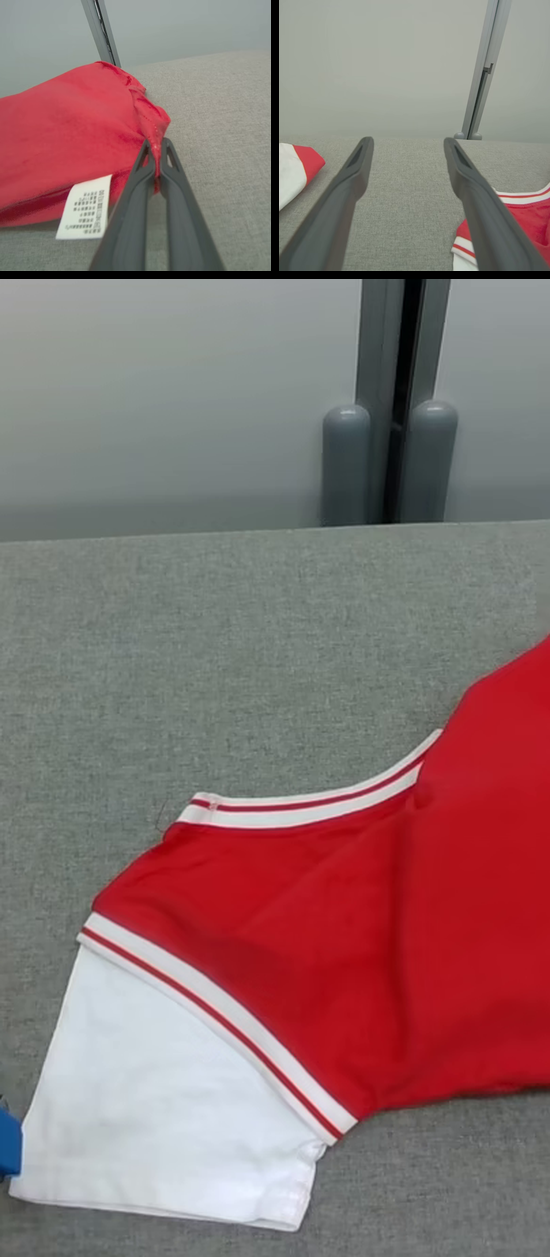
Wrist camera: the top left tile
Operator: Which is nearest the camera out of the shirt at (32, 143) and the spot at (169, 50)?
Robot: The shirt at (32, 143)
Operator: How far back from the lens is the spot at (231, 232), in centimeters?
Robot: 12.2 cm
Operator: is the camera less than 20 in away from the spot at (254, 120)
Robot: Yes
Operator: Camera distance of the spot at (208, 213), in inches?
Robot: 5.3 in
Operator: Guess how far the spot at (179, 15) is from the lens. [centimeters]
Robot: 54.2 cm
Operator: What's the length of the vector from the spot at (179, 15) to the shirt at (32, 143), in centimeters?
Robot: 57.0 cm
